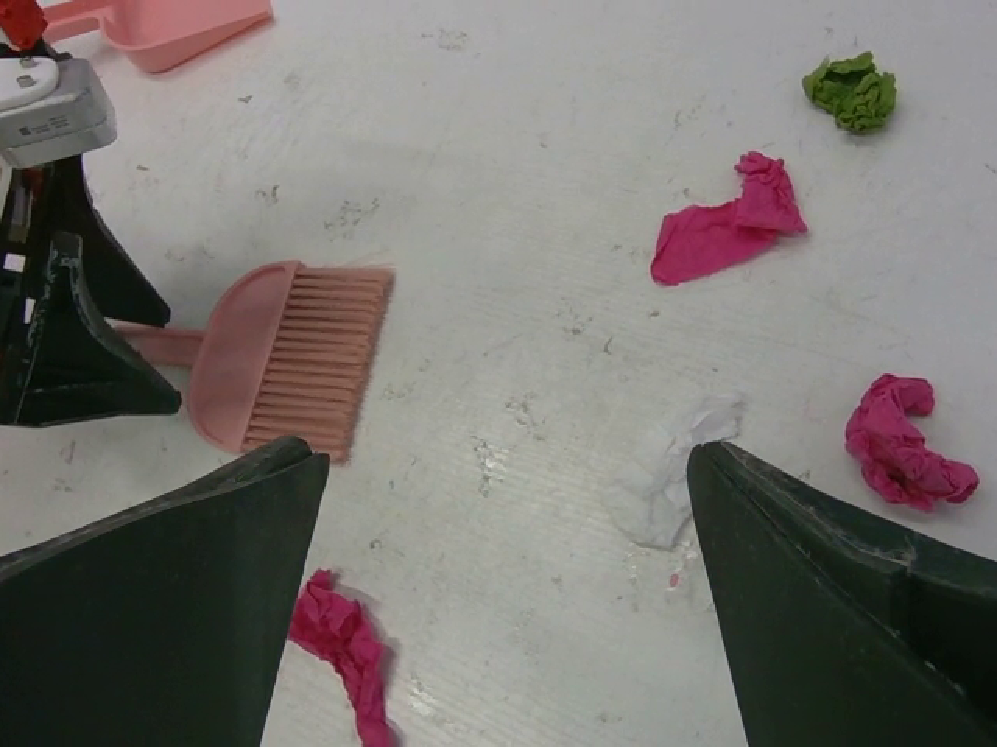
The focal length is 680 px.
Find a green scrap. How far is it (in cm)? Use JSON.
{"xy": [848, 89], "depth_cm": 35.0}
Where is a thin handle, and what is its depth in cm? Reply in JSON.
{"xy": [164, 346], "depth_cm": 42.6}
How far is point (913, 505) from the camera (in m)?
0.276
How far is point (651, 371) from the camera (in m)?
0.338
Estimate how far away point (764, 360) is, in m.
0.324
